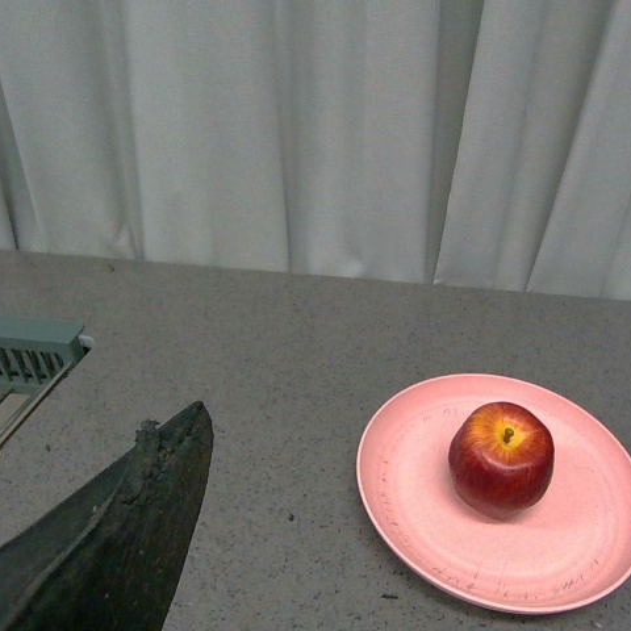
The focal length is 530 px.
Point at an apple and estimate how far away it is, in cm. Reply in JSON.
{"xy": [502, 458], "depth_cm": 37.2}
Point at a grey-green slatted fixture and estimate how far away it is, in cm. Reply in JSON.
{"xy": [9, 356], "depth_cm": 60.3}
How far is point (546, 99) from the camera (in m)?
0.586
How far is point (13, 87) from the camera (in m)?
0.619
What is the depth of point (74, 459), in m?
0.446
